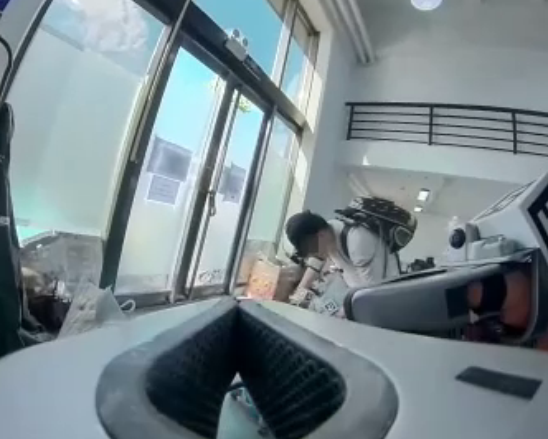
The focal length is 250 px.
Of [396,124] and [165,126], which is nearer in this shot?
[165,126]

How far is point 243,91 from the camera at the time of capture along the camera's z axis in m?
2.570

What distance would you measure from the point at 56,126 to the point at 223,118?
1.597 meters

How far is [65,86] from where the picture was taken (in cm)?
112.7

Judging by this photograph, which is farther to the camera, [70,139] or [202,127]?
[202,127]

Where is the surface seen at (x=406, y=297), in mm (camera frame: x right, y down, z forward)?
(80, 48, 144)

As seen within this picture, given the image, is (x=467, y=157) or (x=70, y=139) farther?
(x=467, y=157)

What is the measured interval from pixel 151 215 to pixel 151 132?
0.695 metres

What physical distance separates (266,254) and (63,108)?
9.757 ft

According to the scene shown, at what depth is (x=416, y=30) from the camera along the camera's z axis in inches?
163.89

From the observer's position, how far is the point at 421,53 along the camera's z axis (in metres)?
4.166

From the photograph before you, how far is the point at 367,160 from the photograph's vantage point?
4.555m

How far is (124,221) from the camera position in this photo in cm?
170.1

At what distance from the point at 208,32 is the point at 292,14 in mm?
2124

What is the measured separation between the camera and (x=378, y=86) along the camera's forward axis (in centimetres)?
451.8

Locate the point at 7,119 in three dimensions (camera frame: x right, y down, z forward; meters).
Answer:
(-1.073, -0.366, 0.607)

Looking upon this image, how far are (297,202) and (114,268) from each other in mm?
2717

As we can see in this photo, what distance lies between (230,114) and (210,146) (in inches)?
17.67

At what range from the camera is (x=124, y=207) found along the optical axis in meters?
1.680

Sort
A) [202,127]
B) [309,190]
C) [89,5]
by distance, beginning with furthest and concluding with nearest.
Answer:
[309,190], [202,127], [89,5]

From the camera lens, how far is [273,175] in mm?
3412

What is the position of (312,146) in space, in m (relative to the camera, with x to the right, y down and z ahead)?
(0.624, -1.134, 3.770)

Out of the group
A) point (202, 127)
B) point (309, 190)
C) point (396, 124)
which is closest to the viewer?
point (202, 127)
